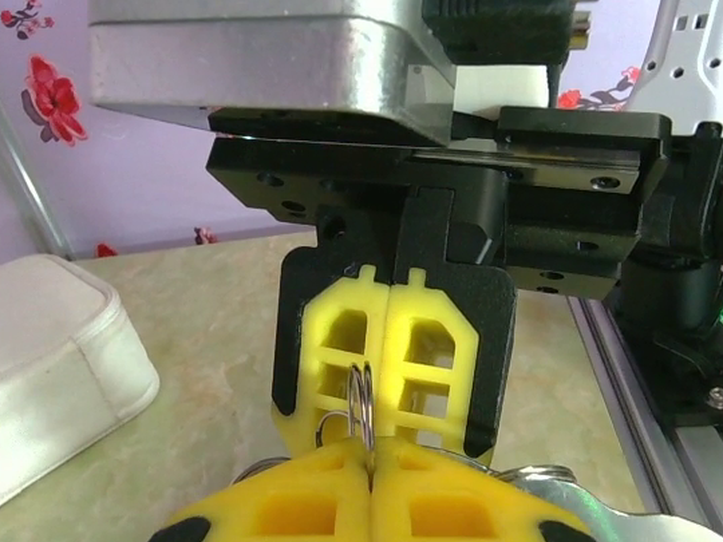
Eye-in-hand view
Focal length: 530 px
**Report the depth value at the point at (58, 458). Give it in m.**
0.389

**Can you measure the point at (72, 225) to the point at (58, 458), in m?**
0.524

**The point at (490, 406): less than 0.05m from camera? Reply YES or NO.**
NO

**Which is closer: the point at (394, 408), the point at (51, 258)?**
point at (394, 408)

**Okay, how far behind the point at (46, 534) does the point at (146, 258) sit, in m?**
0.389

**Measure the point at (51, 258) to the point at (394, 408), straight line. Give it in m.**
0.523

